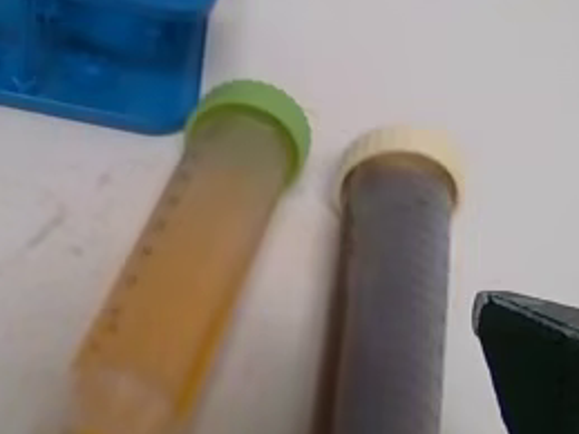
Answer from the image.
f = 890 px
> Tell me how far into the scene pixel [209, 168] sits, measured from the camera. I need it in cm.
Roughly 22.8 cm.
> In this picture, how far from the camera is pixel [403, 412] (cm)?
Pixel [403, 412] sits about 18.5 cm away.
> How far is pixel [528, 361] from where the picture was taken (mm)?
That's 95 mm.
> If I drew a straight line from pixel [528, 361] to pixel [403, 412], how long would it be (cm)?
Just about 9.4 cm.
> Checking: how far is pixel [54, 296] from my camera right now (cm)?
The depth is 21.5 cm.
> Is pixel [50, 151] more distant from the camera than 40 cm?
No
